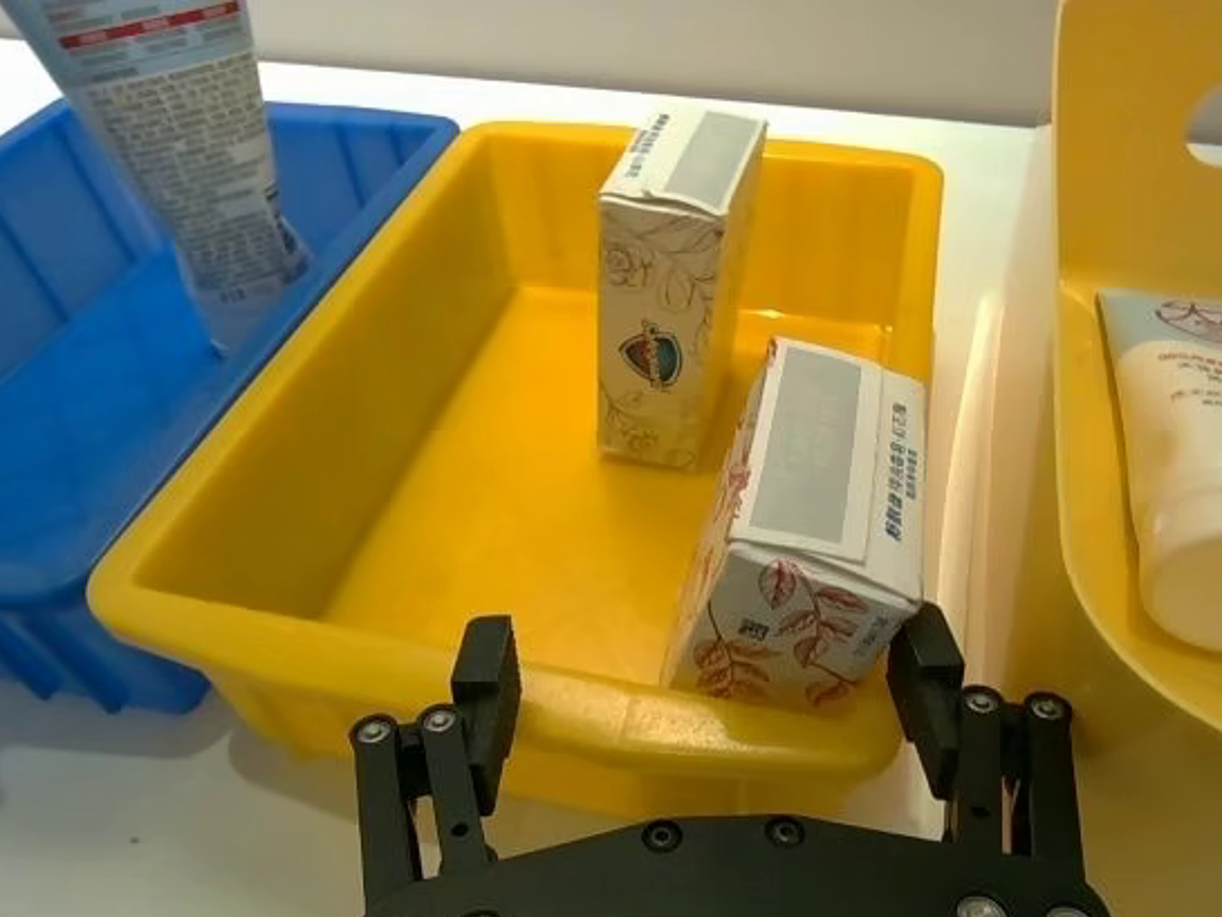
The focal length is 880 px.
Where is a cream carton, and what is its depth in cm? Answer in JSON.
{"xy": [673, 279], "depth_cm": 23.4}
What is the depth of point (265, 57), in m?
0.525
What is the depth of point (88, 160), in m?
0.346
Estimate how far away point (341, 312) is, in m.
0.249
